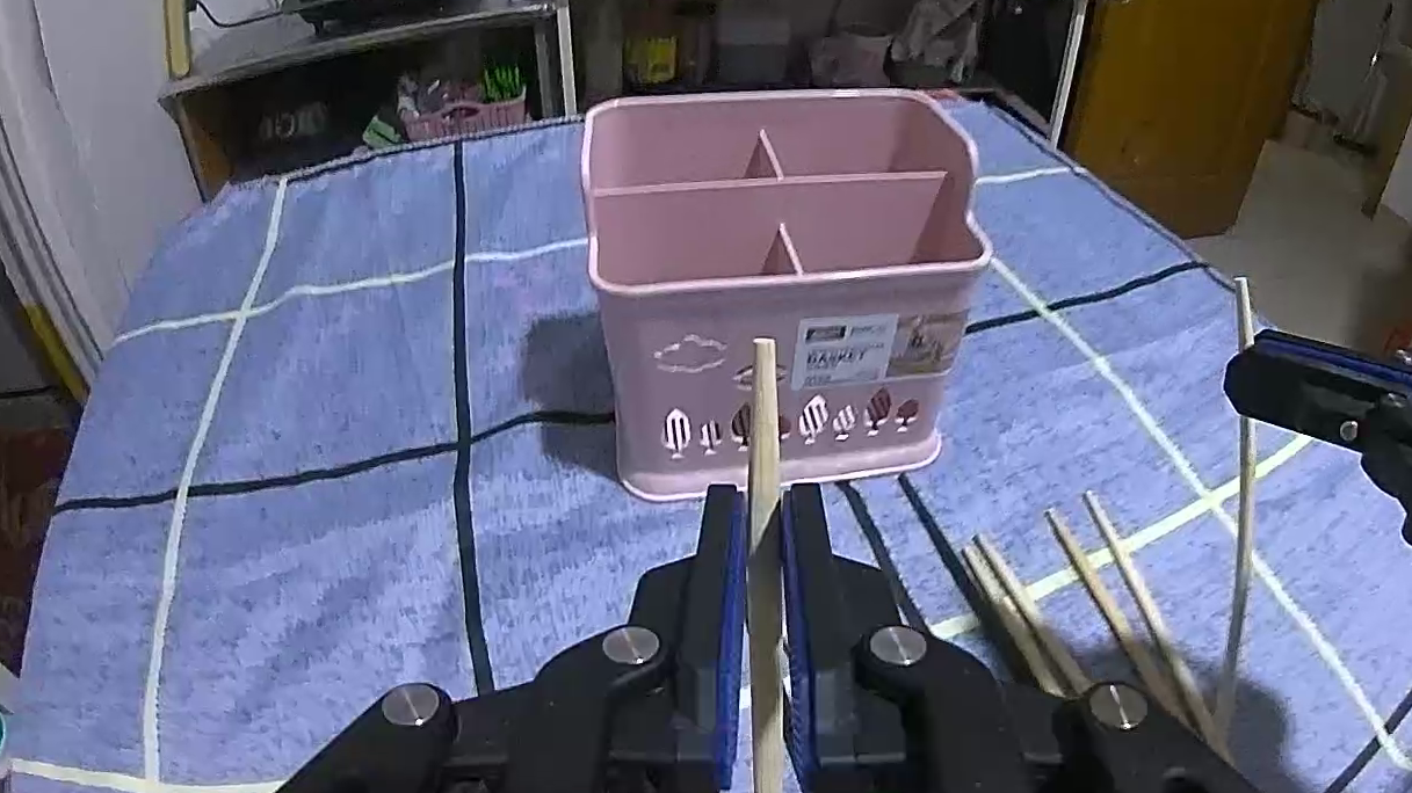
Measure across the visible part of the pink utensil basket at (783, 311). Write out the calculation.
Real size ≈ 14.4 cm
Edge pixels: (597, 305), (994, 259)
Apparent size = sqrt((994 - 597)^2 + (305 - 259)^2) = 400 px
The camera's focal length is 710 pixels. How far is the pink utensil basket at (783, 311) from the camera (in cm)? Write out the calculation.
Depth = focal length * real size / apparent size = 710 * 14.4 / 400 = 25.6 cm
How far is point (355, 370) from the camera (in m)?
0.34
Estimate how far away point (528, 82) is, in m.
1.15
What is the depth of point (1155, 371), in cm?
36.5
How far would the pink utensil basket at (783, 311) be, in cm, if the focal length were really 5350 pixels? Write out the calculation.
Depth = focal length * real size / apparent size = 5350 * 14.4 / 400 = 192.6 cm
